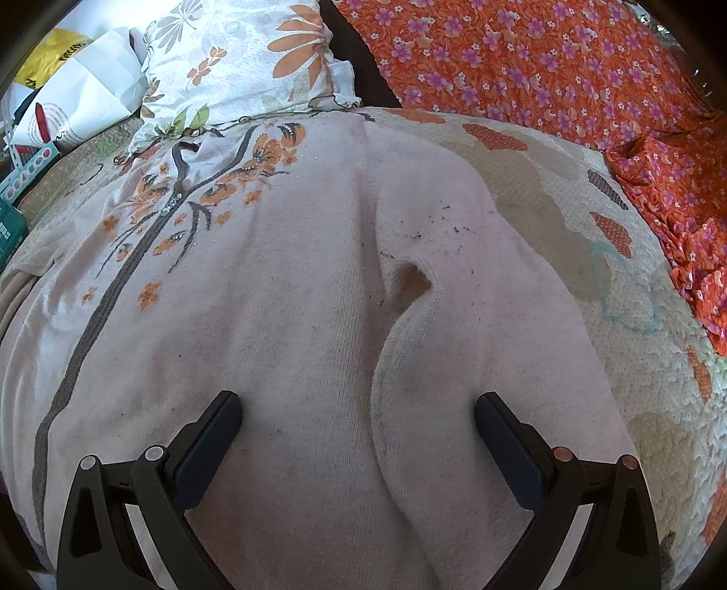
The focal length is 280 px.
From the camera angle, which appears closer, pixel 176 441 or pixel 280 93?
pixel 176 441

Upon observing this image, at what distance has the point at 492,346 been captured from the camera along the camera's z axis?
0.120 meters

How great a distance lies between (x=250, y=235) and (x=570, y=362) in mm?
193

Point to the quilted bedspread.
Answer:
(636, 363)

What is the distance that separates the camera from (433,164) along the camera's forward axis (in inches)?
6.70

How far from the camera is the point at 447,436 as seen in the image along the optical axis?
94 millimetres

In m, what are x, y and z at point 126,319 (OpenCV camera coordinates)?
(-0.137, 0.005, 0.122)

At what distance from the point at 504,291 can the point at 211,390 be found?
15.1cm

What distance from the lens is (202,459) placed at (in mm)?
68

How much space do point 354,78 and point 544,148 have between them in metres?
0.307

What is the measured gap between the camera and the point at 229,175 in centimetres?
20.8

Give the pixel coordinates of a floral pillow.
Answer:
[246, 59]

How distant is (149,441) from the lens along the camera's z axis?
85 mm

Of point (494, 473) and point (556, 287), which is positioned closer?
point (494, 473)

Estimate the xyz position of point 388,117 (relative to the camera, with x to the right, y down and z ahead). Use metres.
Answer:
(0.037, -0.252, 0.297)

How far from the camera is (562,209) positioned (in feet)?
0.643

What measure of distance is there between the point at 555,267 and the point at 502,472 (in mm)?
148

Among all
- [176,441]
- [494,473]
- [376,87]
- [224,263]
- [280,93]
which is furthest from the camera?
[376,87]

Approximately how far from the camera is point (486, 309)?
0.410 feet

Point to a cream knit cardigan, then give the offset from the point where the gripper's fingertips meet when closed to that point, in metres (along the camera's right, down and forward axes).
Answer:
[282,318], offset (-0.035, -0.034, -0.011)
